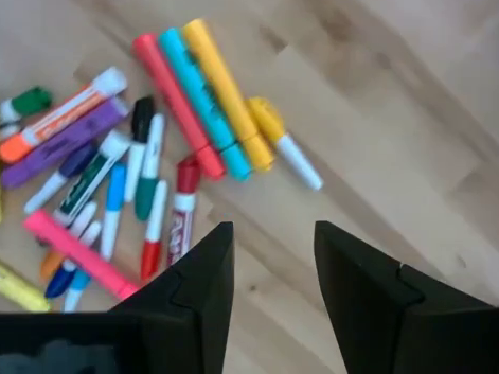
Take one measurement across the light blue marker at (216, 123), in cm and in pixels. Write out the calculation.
Actual size ≈ 12.0 cm
Edge pixels: (166, 32), (246, 178)
Size in the image = √((246 - 166)² + (178 - 32)²) = 166 px
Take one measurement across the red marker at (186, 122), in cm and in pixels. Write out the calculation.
Actual size ≈ 11.8 cm
Edge pixels: (141, 36), (217, 180)
Size in the image = √((217 - 141)² + (180 - 36)²) = 163 px
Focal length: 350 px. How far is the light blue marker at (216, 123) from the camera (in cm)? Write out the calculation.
Distance = focal length × actual size / size in the image = 350 × 12.0 / 166 = 25.3 cm
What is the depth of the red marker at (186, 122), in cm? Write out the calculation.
Distance = focal length × actual size / size in the image = 350 × 11.8 / 163 = 25.3 cm
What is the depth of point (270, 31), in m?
0.256
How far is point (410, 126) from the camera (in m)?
0.264
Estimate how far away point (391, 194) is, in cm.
27.5
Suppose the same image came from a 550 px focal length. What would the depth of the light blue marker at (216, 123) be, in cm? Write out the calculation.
Distance = focal length × actual size / size in the image = 550 × 12.0 / 166 = 39.8 cm
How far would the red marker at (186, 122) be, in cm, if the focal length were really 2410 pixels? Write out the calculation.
Distance = focal length × actual size / size in the image = 2410 × 11.8 / 163 = 174.5 cm
